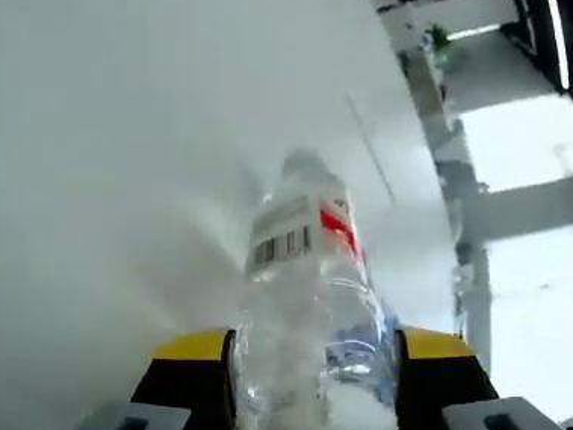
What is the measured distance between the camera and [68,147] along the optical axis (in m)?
0.123

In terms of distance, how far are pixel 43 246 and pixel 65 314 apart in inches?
1.21

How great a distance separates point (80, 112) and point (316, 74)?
293mm

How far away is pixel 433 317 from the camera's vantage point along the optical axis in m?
0.745

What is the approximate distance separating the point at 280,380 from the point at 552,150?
4.138 metres

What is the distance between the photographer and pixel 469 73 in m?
4.368

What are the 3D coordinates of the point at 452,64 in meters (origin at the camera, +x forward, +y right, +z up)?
(4.710, 2.949, 2.653)

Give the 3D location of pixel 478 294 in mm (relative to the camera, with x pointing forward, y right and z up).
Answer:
(2333, 1622, -703)

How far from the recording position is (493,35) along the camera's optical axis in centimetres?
446.1

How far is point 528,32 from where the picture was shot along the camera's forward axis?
11.708 feet

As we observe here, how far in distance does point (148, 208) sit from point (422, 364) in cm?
14.4

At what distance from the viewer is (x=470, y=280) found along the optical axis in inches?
52.83

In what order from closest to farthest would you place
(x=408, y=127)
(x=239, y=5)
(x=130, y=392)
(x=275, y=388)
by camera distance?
(x=275, y=388)
(x=130, y=392)
(x=239, y=5)
(x=408, y=127)

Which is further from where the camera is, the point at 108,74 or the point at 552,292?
the point at 552,292

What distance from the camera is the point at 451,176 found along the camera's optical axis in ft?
8.422

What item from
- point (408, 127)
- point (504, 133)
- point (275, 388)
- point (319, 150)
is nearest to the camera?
point (275, 388)

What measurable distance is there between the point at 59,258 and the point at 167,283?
0.201 feet

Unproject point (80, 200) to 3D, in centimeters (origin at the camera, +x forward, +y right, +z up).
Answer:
(12.7, -9.5, 0.5)

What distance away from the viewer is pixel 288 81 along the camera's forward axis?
29.9 centimetres

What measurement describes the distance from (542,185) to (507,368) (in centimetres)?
186.0

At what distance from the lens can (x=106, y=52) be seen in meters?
0.140

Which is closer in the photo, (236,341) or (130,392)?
(236,341)
